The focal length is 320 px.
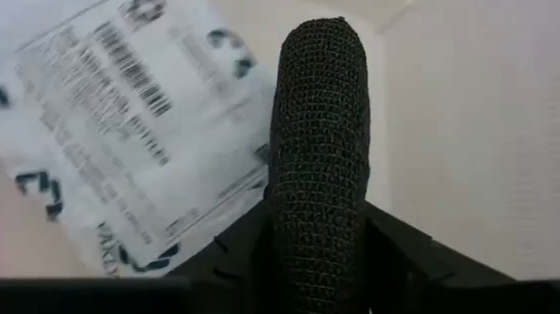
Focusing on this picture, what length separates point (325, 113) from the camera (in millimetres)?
90

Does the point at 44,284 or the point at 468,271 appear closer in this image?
the point at 44,284

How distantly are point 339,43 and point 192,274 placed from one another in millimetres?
78

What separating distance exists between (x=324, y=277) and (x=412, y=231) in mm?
24

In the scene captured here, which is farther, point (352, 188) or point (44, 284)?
point (352, 188)

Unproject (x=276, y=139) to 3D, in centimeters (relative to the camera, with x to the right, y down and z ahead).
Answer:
(-0.1, -0.5, 9.5)

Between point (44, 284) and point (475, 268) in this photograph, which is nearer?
point (44, 284)

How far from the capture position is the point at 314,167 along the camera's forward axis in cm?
8.5

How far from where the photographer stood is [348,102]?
94mm

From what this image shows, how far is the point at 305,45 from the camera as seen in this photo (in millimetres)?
99

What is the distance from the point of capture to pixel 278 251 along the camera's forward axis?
8.1 cm

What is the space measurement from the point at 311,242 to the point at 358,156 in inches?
1.11

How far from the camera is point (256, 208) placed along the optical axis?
95 mm

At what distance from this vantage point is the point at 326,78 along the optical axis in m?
0.094

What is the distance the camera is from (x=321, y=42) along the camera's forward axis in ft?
0.323

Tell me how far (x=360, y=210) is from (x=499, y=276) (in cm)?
3.5

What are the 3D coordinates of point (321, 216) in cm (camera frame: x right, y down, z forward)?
(1.0, 1.5, 8.1)

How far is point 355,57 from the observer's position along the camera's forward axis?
101 millimetres

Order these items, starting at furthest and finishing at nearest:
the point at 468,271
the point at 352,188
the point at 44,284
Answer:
the point at 352,188 > the point at 468,271 > the point at 44,284

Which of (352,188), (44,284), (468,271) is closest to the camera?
(44,284)

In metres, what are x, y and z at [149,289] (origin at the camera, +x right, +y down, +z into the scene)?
(-0.014, 0.014, 0.034)

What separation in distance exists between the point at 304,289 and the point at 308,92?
0.053 m
